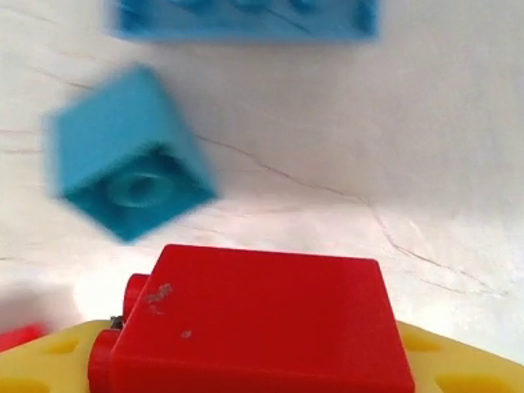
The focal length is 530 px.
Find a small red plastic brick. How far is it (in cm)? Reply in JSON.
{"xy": [255, 360], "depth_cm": 6.5}
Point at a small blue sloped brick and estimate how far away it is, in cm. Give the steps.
Location: (130, 167)
Opposite edges: (88, 95), (159, 226)
Size in pixels = √((159 - 88)² + (226 - 95)²) = 149 px
Actual size ≈ 4.0 cm
Distance from the camera = focal length · actual size / size in pixels = 530 · 4.0 / 149 = 14.2 cm
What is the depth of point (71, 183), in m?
0.125
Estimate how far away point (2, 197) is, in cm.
16.0
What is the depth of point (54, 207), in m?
0.159
